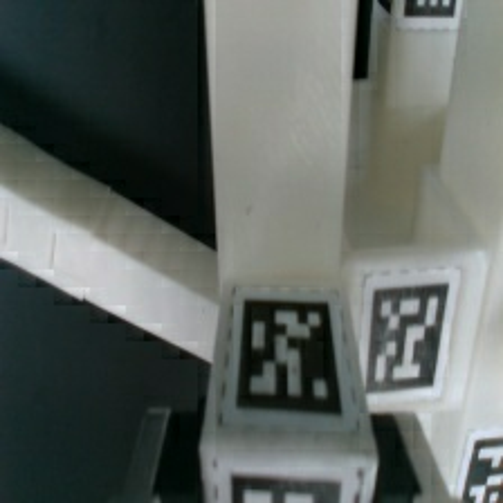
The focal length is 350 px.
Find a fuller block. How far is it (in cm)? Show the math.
Position in the image: (286, 418)
Edge pixels: (209, 395), (362, 395)
Size in the image = 362 - 209 = 153 px
Physical size ≈ 2.8 cm
Distance = focal length × physical size / size in the image = 350 × 2.8 / 153 = 6.4 cm
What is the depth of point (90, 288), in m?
0.169
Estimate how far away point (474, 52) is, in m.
0.098
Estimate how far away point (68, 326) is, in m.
0.208
